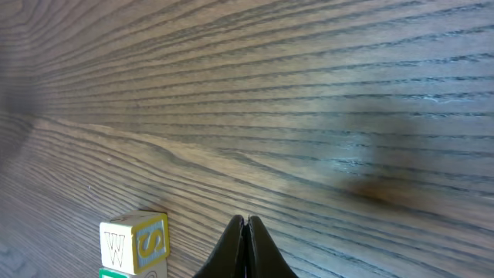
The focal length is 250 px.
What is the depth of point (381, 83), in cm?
11.0
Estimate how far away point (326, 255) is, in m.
0.123
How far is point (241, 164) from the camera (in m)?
0.144
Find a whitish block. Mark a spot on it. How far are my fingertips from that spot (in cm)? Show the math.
Where the fingertips would meet: at (244, 229), depth ≈ 9.5 cm
Whitish block: at (134, 239), depth ≈ 14.9 cm
Forward = object depth − fingertip depth = 14.9 − 9.5 = 5.4 cm
Right of the fingertips ≈ -6.6 cm
Down from the fingertips ≈ 2.6 cm
Straight-line distance = √(forward² + right² + down²) = √(5.4² + (-6.6)² + 2.6²) = 8.9 cm
